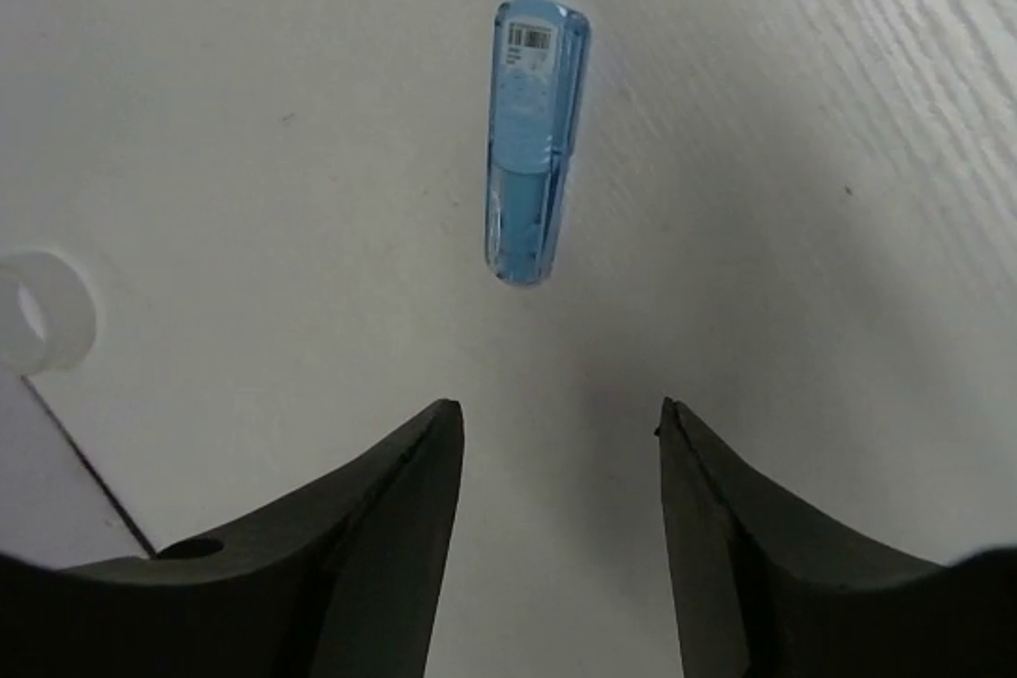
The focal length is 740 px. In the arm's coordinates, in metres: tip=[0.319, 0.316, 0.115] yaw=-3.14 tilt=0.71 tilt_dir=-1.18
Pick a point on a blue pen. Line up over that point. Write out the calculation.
Blue pen: pixel (542, 36)
Where the gripper would land: (661, 322)
Offset right in the picture ≈ -0.033 m
Offset up in the picture ≈ 0.084 m
Picture right, in the arm's axes = (cos(yaw), sin(yaw)) = (cos(-3.14), sin(-3.14)) = (-1.000, -0.002)
Picture up, in the arm's axes = (-sin(yaw), cos(yaw)) = (0.002, -1.000)
Move = offset right × picture right + offset up × picture up = -0.033 × (-1.000, -0.002) + 0.084 × (0.002, -1.000) = (0.033, -0.084) m
New position = tip + move = (0.319, 0.316) + (0.033, -0.084) = (0.352, 0.232) m
Length of the move = √(0.033² + (-0.084)²) = 0.090 m
Lined up to begin with (within 0.02 m)? 0.090 ≥ 0.02, so no
